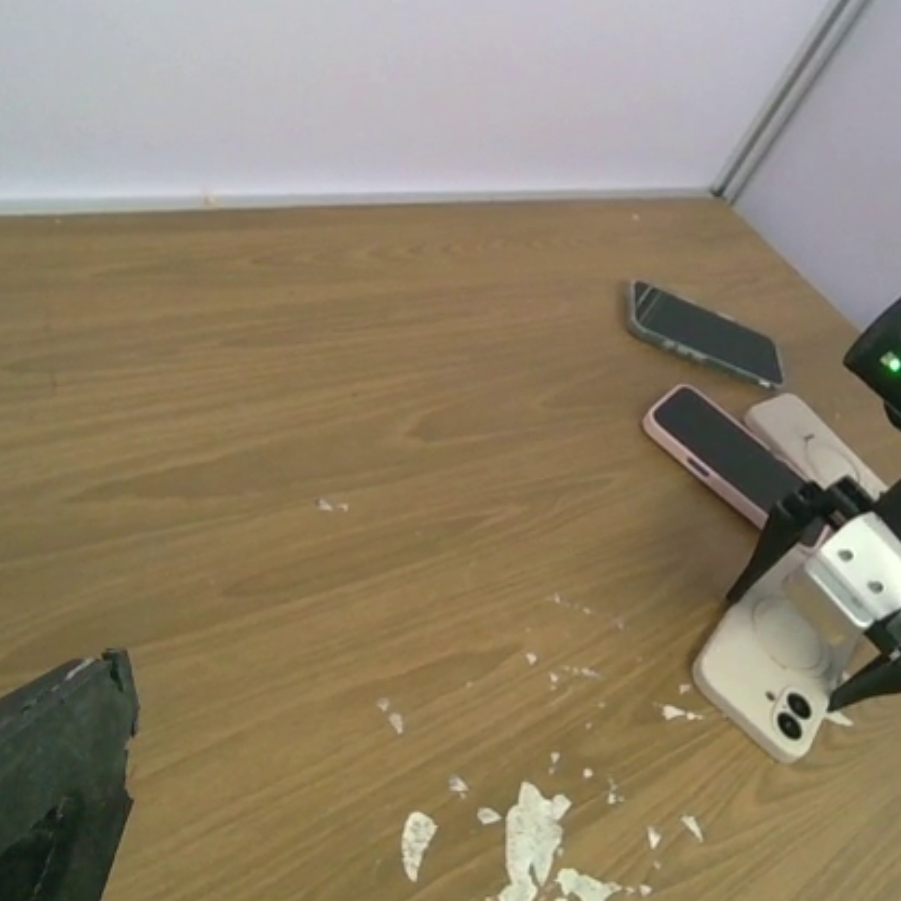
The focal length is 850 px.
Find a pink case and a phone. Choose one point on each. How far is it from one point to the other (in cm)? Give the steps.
Pink case: at (657, 435), depth ≈ 61.1 cm
Phone: at (662, 318), depth ≈ 71.7 cm
Offset in the image plane ≈ 9.7 cm
Depth offset = 71.7 − 61.1 = 10.6 cm
Straight-line distance = √(offset in the image plane² + depth offset²) = √(9.7² + 10.6²) = 14.4 cm
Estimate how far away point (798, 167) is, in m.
0.970
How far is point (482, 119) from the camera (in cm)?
72.8
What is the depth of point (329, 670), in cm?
39.6
